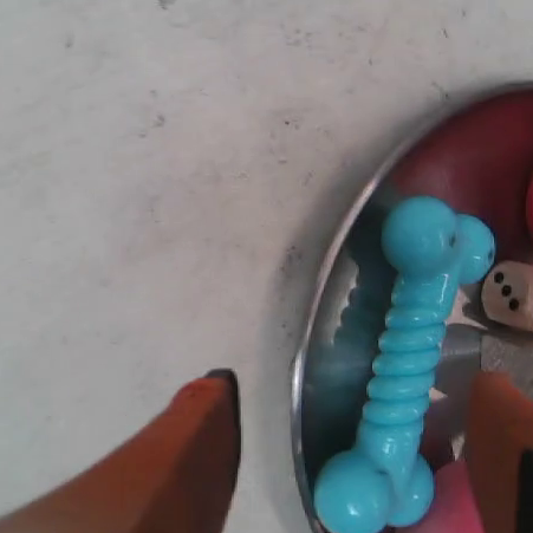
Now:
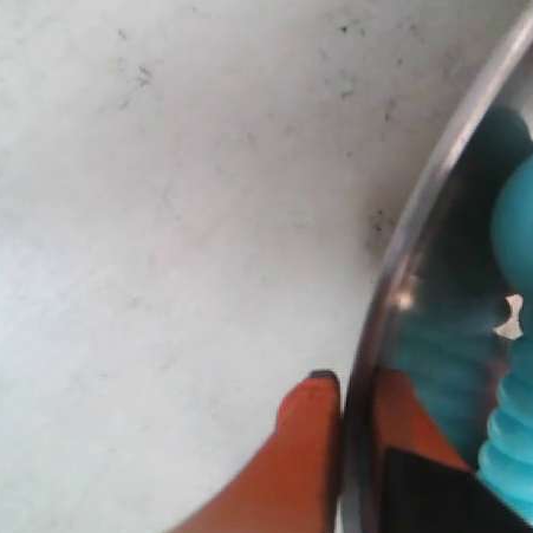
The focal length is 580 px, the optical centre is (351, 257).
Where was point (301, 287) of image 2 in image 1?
[233, 294]
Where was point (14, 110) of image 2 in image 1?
[73, 122]
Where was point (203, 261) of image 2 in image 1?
[169, 258]
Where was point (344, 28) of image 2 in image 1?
[287, 122]
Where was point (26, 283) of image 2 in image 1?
[39, 246]
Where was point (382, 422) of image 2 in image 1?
on the gripper
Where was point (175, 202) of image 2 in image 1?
[160, 209]
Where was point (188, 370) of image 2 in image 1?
[137, 347]
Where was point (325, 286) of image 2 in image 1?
[249, 296]
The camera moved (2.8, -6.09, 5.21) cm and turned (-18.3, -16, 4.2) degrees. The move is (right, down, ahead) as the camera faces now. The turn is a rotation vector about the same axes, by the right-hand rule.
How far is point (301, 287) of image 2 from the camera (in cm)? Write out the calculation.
Match in image 1: (233, 294)
Lens distortion: small
Without the rotation = (233, 294) rotated by (18.3, 16, -4.2) degrees = (393, 108)
Parallax in y = 108 - 287 = -179 px
Pixels from centre = 108 - 257 = -149 px
Depth = (focal length * move down - pixels from centre * move ahead) / parallax = (580 * (-6.09) - (-149) * 5.21) / (-179) = (-3532.2 - (-776.29)) / (-179) = -2755.91 / (-179) = 15.4 cm
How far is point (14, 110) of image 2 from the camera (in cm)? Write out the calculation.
Match in image 1: (73, 122)
Lens distortion: small
Without the rotation = (73, 122) rotated by (18.3, 16, -4.2) degrees = (216, -56)
Parallax in x = 216 - 14 = 202 px
Pixels from centre = 216 - 351 = -135 px
Depth = (focal length * move right - pixels from centre * move ahead) / parallax = (580 * 2.8 - (-135) * 5.21) / 202 = (1624 - (-703.35)) / 202 = 2327.35 / 202 = 11.5 cm
